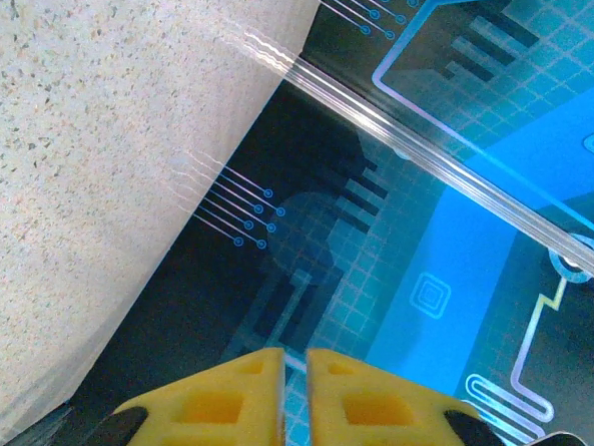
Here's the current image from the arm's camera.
Depth-wise, pixel (477, 253) exceeds pixel (556, 87) by 249 mm.
Pixel (263, 376) is at a depth of 74 mm.
Seen from the camera, of pixel (236, 383) and pixel (6, 225) the further one is pixel (6, 225).
The photo places pixel (459, 177) at a depth of 838 mm.
Relative to the camera, pixel (394, 143) sits at a depth of 827 mm.
Straight-line distance, pixel (477, 253) to pixel (6, 225): 836 mm.
